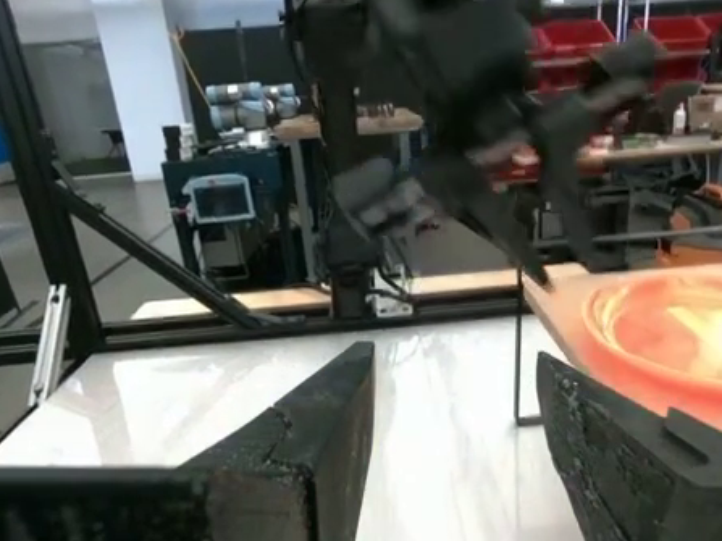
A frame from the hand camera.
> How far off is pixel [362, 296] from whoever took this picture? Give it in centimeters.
70.8 centimeters.
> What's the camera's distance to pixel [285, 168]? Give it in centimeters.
266.9 centimeters.
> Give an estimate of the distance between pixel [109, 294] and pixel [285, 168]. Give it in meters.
1.373 meters.
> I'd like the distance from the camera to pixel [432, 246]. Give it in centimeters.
352.3 centimeters.
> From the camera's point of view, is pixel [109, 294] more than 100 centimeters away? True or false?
True.
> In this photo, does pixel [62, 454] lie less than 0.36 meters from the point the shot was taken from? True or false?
False.
